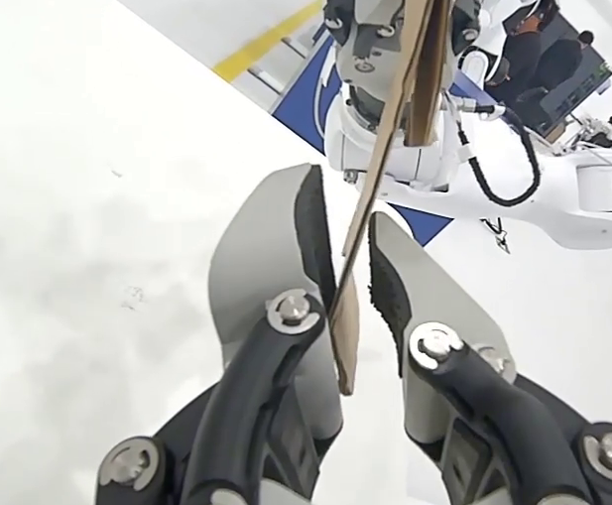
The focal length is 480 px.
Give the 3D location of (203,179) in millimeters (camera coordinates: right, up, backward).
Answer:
(-110, 80, -534)

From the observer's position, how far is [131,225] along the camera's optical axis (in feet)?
1.444

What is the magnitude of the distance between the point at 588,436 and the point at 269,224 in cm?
7.4

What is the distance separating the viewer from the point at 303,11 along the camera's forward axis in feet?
11.590

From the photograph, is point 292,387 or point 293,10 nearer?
point 292,387

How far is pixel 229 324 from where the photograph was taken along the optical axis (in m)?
0.102

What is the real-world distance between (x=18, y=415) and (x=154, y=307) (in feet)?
0.392

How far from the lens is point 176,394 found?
1.201 ft

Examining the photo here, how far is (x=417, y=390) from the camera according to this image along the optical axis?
0.085 meters

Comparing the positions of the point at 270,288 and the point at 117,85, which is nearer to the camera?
the point at 270,288

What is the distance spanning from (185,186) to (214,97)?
0.648 feet

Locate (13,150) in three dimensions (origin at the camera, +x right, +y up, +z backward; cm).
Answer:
(-23.8, 8.4, -41.7)

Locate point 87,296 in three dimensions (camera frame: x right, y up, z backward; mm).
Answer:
(-158, -31, -376)

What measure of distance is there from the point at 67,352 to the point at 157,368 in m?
0.059

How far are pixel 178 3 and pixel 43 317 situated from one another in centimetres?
246.1

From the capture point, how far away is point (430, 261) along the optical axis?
107 millimetres

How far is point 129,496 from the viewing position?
76 mm

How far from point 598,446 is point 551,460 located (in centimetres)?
1.2

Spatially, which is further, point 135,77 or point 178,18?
point 178,18

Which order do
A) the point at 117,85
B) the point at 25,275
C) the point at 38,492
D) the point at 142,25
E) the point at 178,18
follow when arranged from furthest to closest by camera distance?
the point at 178,18 > the point at 142,25 > the point at 117,85 > the point at 25,275 > the point at 38,492

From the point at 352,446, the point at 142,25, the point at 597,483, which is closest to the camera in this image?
the point at 597,483

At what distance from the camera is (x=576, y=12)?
19.186 ft

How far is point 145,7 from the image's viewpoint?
2172 mm
